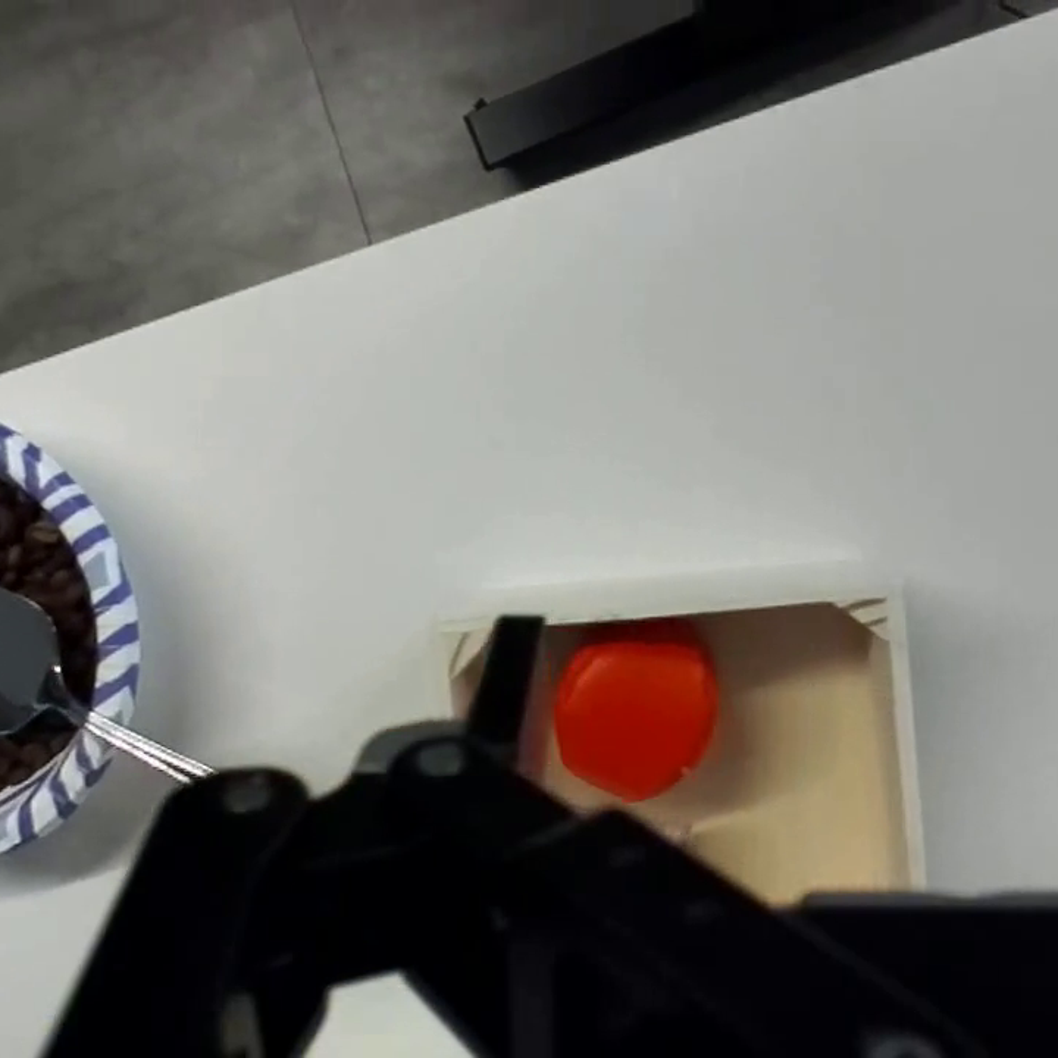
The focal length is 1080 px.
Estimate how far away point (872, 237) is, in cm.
34.6
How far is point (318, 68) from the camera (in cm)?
124.5
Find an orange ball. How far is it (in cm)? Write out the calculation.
Location: (638, 692)
Edge pixels: (625, 624), (648, 797)
Apparent span = sqrt((648 - 625)^2 + (797 - 624)^2) = 175 px
Real span ≈ 5.2 cm
Depth = focal length * real span / apparent span = 1080 * 5.2 / 175 = 32.1 cm
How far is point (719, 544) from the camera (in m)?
0.36
